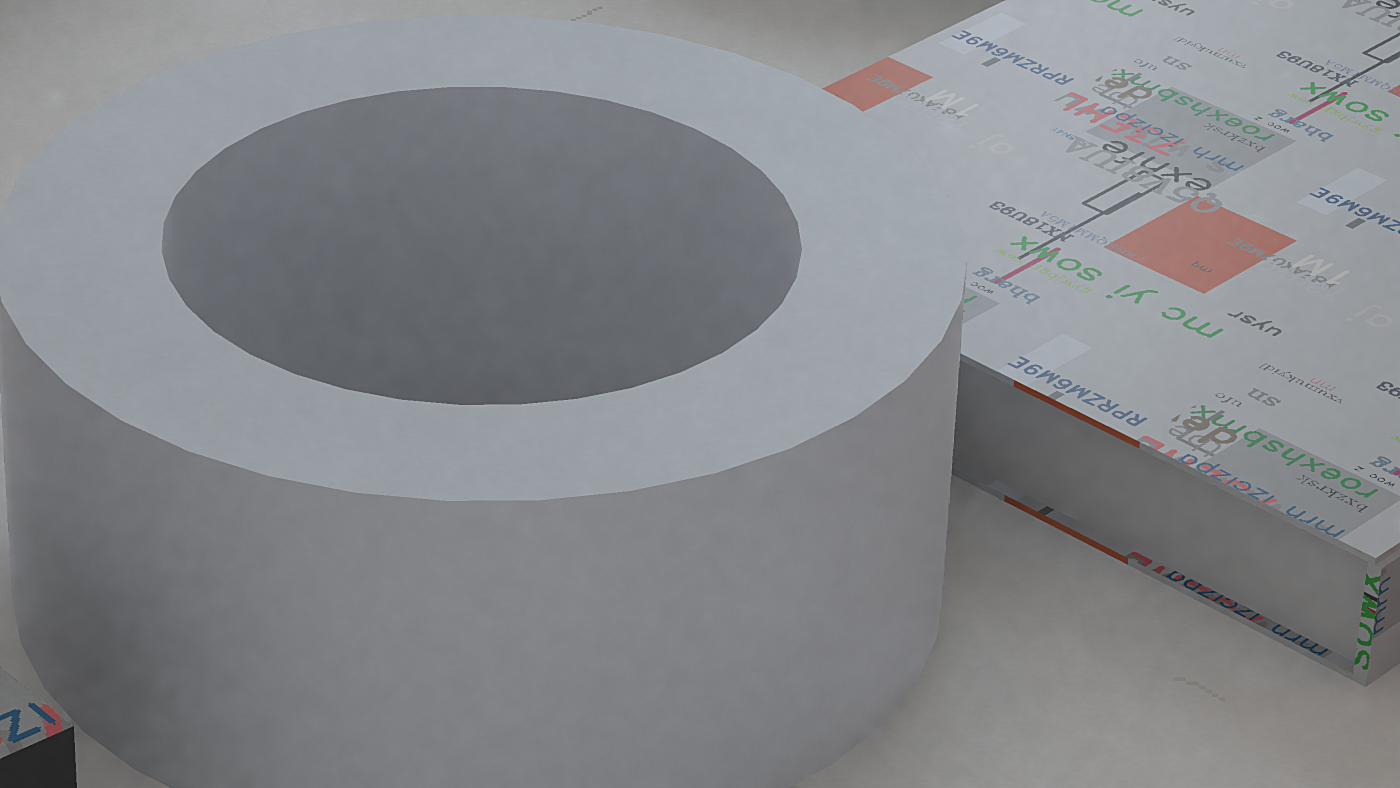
Find the real distance, not the image one, between the spot at pixel (1145, 26) and the spot at pixel (206, 461).
Approx. 0.209 m
Let me know the depth of the spot at pixel (206, 461).
Approx. 0.493 m
Find the distance between the spot at pixel (893, 616) and the spot at pixel (982, 689).
Approx. 0.020 m
How far back from the lens is the spot at pixel (1145, 26)?
Approx. 0.653 m
From where this photo was taken, how far away is the spot at pixel (1269, 181)?
Approx. 0.615 m
distance from camera to the spot at pixel (34, 17)?
Approx. 0.684 m
